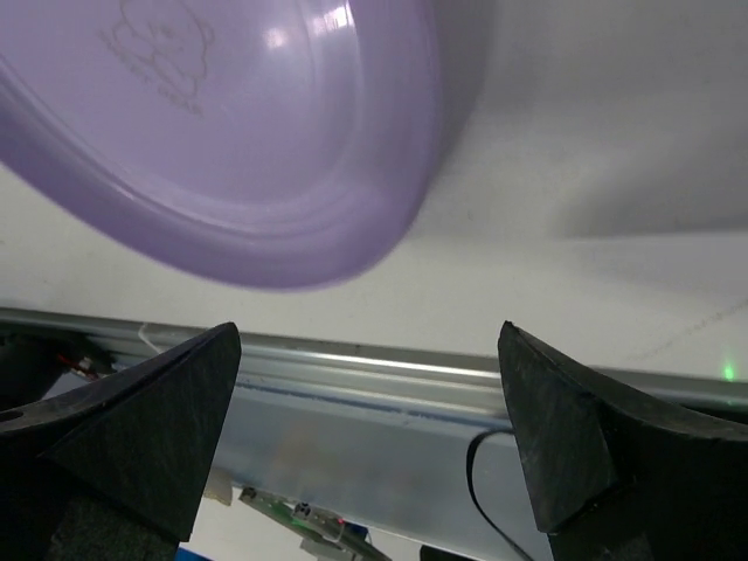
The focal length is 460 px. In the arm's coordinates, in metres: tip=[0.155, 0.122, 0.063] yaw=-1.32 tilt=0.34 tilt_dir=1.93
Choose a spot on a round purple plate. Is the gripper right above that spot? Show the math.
Round purple plate: pixel (250, 140)
Where the gripper would land: (415, 223)
Error right in the image ≈ -0.066 m
Error up in the image ≈ 0.025 m
Image right, in the arm's axes = (cos(yaw), sin(yaw)) = (cos(-1.32), sin(-1.32)) = (0.248, -0.969)
Image up, in the arm's axes = (-sin(yaw), cos(yaw)) = (0.969, 0.248)
Move = error right × image right + error up × image up = -0.066 × (0.248, -0.969) + 0.025 × (0.969, 0.248) = (0.008, 0.070) m
Target = tip + move = (0.155, 0.122) + (0.008, 0.070) = (0.163, 0.192) m
Length of the move = √(0.008² + 0.070²) = 0.070 m
Lined up (within 0.02 m)? 0.070 ≥ 0.02, so no
